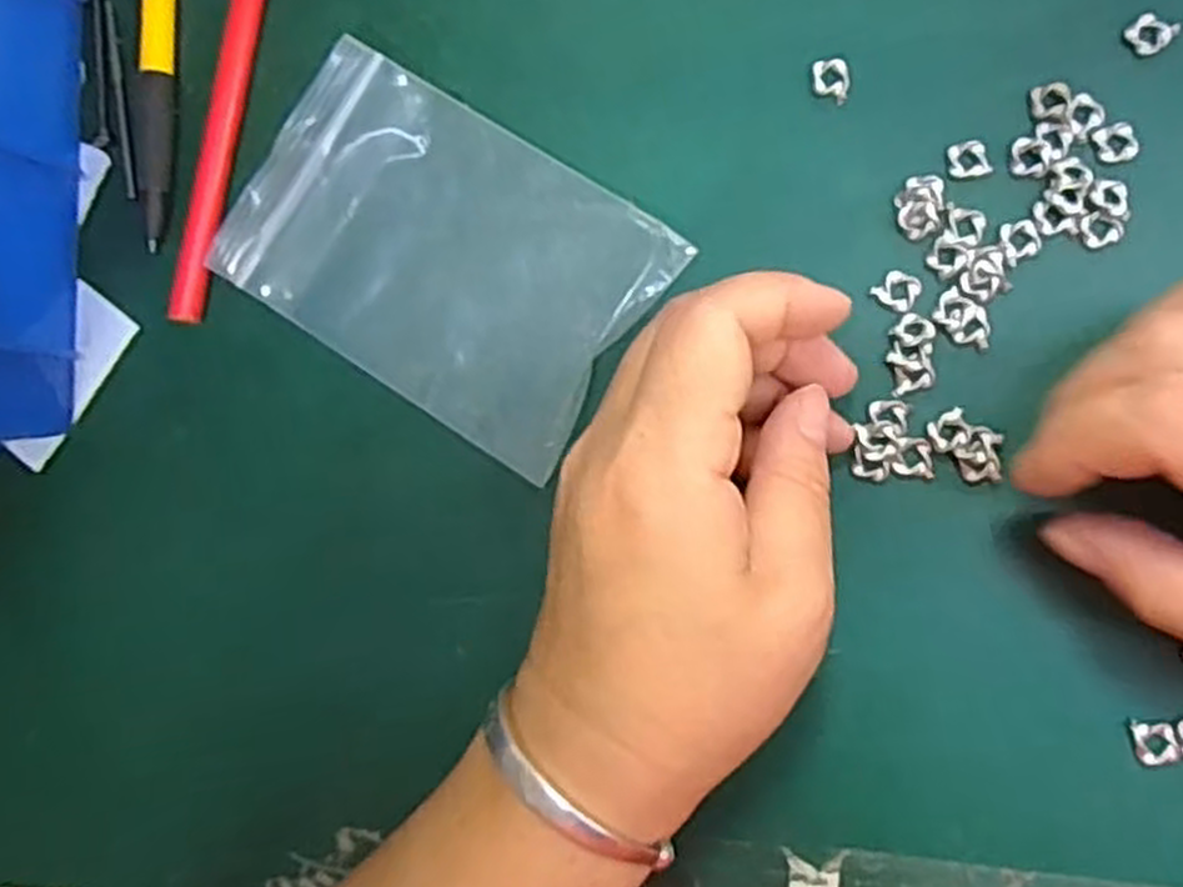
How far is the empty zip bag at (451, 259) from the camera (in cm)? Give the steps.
Endpoints: (286, 119), (623, 336)
True size ≈ 11.4 cm
Apparent size = sqrt((623 - 286)^2 + (336 - 119)^2) = 401 px
Focal length ≈ 990 px
Depth = focal length * true size / apparent size = 990 * 11.4 / 401 = 28.1 cm
